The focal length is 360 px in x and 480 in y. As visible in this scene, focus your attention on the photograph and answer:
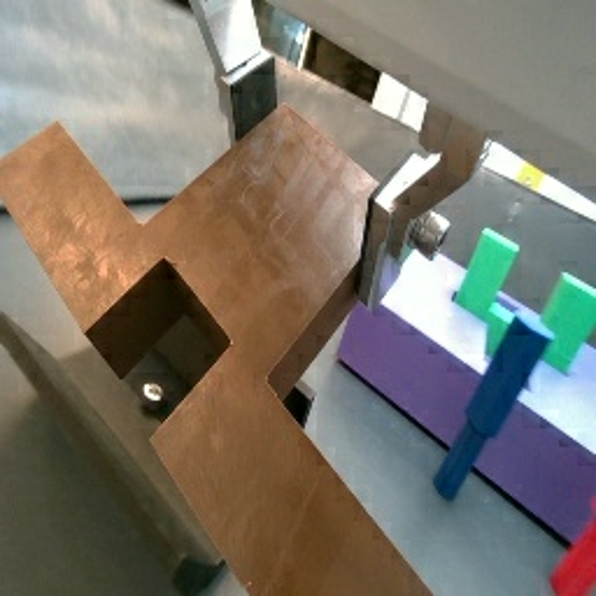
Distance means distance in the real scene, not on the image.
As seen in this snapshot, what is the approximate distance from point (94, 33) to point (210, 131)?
0.509 feet

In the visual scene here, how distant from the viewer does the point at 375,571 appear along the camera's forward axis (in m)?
0.08

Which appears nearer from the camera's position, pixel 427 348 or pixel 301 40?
pixel 427 348

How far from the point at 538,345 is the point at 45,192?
0.23m

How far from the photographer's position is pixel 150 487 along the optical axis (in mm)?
152

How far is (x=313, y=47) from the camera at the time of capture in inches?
121.04

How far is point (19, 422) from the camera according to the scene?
0.555 ft

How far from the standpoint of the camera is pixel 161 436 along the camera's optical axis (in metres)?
0.10

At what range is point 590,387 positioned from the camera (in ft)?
1.01

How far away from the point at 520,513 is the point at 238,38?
11.14 inches

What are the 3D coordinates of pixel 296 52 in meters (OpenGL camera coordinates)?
(0.042, 1.412, -2.772)

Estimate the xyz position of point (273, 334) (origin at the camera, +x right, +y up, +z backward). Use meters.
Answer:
(-0.005, -0.008, -0.108)

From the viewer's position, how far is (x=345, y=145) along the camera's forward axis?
58.6cm

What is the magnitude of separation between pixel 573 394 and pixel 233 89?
1.006ft

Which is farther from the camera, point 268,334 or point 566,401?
point 566,401

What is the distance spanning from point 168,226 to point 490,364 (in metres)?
0.19

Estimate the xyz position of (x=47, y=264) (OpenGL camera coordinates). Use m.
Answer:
(-0.080, 0.008, -0.118)

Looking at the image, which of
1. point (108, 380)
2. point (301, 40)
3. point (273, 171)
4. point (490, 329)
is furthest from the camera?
point (301, 40)

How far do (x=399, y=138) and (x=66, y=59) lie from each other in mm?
432

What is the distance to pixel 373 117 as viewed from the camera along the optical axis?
565 mm

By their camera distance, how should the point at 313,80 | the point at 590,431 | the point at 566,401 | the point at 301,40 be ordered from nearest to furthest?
the point at 590,431 < the point at 566,401 < the point at 313,80 < the point at 301,40

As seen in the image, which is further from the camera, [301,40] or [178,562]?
[301,40]

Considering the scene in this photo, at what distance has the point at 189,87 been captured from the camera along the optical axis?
47.3 centimetres
